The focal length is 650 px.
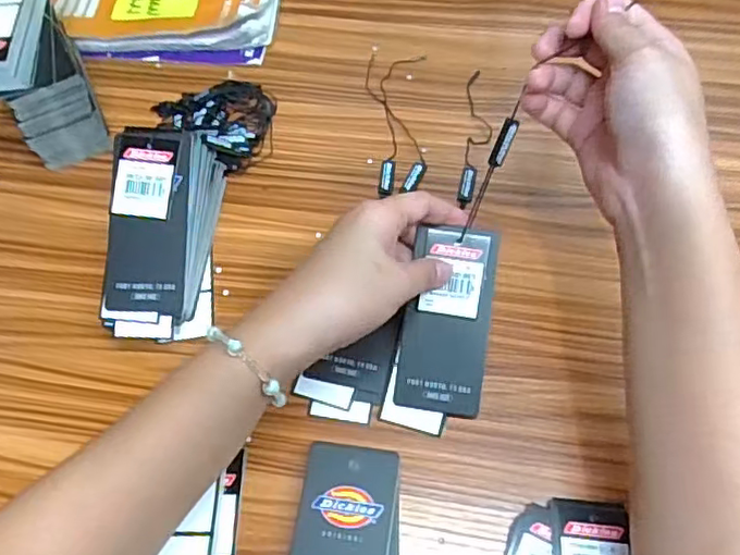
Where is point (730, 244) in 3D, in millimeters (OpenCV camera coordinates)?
(151, -14, 274)

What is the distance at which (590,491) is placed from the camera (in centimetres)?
35.4

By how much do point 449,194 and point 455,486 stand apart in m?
0.196

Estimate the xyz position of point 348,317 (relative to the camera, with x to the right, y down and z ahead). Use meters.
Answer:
(-0.010, 0.019, 0.318)

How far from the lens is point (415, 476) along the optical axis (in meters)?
0.363

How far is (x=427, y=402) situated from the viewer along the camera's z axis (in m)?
0.377

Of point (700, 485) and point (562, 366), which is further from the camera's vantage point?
point (562, 366)

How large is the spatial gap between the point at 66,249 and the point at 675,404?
39.3 centimetres

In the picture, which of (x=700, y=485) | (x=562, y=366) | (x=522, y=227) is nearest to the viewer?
(x=700, y=485)

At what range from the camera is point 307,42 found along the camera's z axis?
1.762ft

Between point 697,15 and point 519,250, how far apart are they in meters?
0.272

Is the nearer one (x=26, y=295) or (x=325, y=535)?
(x=325, y=535)

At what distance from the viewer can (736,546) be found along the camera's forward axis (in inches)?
9.94

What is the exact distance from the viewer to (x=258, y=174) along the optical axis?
47.1 cm

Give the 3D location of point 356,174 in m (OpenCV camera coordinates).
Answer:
(-0.010, -0.074, 0.468)

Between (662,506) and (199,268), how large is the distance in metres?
0.294

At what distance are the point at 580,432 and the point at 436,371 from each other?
0.087m

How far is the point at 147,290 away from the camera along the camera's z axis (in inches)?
15.37

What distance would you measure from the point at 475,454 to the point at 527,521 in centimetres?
4.5

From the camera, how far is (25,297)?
44.3cm

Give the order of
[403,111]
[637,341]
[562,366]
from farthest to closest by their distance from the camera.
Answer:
[403,111] > [562,366] > [637,341]

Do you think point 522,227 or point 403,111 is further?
point 403,111

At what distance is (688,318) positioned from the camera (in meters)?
0.273
